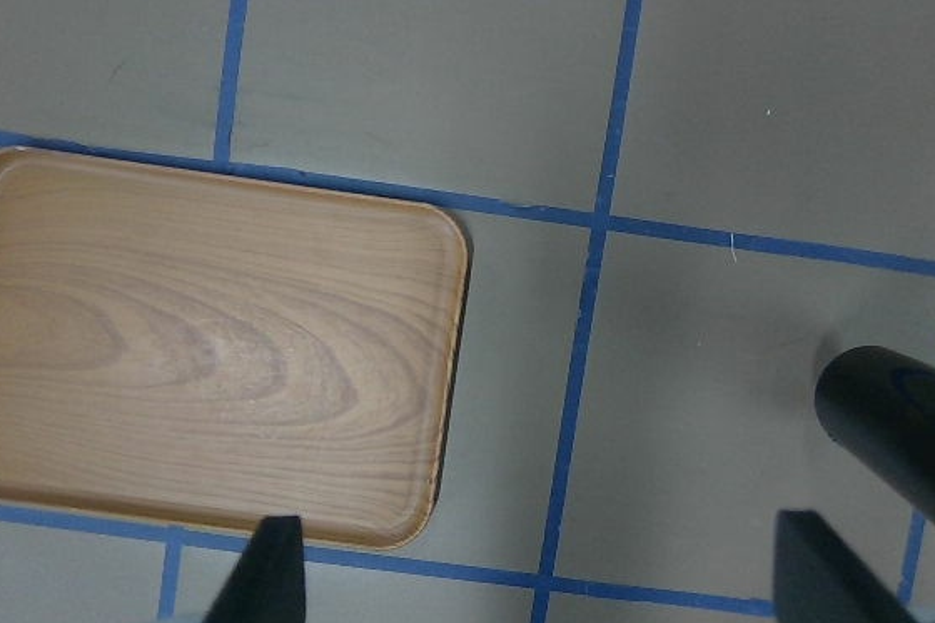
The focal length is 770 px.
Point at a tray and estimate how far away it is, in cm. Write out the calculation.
Location: (192, 348)
Endpoints: (179, 522), (225, 177)
Size in the image = sqrt((225 - 179)**2 + (522 - 177)**2) = 348 px
True size ~ 22.5 cm
Distance = focal length * true size / size in the image = 770 * 22.5 / 348 = 49.8 cm
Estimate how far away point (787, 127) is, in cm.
49.6
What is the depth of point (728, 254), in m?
0.500
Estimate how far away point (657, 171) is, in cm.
49.6
